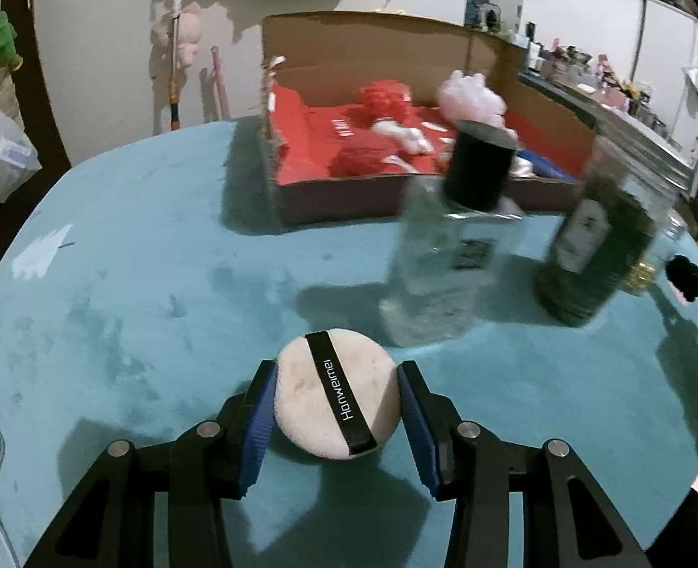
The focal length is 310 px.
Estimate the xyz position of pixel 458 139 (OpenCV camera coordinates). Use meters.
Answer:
(0.036, -0.047, 0.090)

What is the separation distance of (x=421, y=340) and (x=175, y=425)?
125mm

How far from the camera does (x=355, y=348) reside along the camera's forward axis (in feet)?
0.409

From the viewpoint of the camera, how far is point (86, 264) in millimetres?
179

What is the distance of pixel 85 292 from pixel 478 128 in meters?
0.246

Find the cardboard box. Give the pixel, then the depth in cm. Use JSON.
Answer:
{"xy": [390, 133], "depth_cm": 25.4}

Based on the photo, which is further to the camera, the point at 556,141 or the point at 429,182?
the point at 556,141

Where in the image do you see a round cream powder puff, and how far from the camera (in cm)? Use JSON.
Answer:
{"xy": [337, 400], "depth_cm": 10.7}

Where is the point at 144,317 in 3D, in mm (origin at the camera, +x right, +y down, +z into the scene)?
(-119, 19, 154)

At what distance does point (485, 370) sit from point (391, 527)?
8.9 cm

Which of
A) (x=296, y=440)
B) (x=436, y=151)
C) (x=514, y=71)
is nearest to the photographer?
(x=296, y=440)

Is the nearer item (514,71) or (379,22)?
(379,22)

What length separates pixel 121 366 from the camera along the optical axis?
13.2 centimetres

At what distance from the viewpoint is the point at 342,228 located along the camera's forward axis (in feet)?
0.687

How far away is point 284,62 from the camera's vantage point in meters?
0.314

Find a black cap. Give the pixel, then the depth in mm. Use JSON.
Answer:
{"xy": [481, 167], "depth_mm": 90}

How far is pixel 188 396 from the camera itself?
0.417 feet

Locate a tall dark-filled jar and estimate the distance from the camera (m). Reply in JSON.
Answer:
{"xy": [593, 260], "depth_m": 0.132}

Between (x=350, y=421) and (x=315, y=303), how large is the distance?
7.7 cm

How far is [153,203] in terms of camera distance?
229 millimetres

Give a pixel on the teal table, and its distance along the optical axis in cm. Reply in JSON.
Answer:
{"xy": [137, 296], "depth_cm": 16.3}

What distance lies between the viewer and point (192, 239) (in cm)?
19.8
